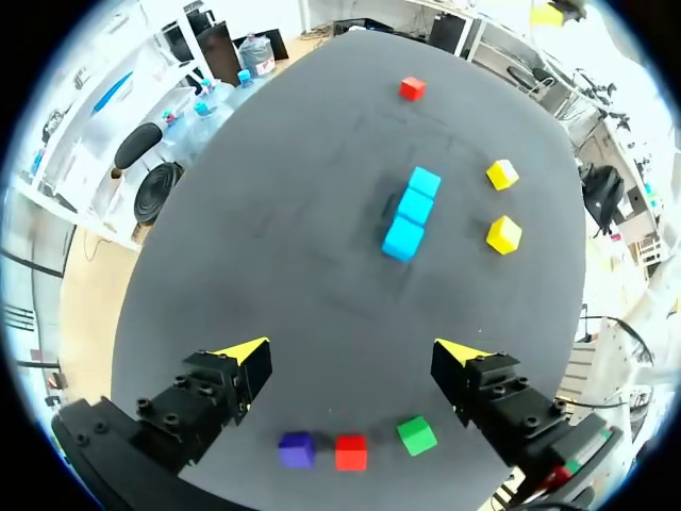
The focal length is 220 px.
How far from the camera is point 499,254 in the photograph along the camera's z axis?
0.236 m

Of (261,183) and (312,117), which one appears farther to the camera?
(312,117)

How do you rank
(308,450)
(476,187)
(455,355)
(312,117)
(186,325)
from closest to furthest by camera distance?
(455,355) → (308,450) → (186,325) → (476,187) → (312,117)

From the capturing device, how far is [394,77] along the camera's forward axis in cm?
31.2

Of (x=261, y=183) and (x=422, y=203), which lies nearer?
(x=422, y=203)

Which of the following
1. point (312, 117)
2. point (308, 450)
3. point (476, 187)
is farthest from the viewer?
point (312, 117)

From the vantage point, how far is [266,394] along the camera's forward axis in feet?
0.644

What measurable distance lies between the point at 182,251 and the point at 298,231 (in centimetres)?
16.1

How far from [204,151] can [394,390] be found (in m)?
0.412

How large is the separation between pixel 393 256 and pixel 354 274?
4.4 cm

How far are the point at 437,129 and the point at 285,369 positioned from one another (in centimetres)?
37.6

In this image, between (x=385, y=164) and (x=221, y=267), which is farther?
(x=385, y=164)

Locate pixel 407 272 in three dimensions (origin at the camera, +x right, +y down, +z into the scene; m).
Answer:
(0.059, 0.012, 0.230)

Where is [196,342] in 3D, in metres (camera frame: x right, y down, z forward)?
(-0.181, 0.096, 0.205)

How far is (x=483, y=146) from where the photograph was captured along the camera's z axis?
0.276 meters

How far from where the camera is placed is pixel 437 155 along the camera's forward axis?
266mm

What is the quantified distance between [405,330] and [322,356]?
88 mm

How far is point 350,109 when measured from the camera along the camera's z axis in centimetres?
28.4

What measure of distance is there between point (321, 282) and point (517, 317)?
0.803 ft

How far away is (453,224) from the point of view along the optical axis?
9.57 inches

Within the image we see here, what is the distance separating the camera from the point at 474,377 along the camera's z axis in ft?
0.205

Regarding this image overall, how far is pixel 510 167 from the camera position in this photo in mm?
232

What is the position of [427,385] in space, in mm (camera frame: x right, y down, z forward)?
(81, 133, 202)
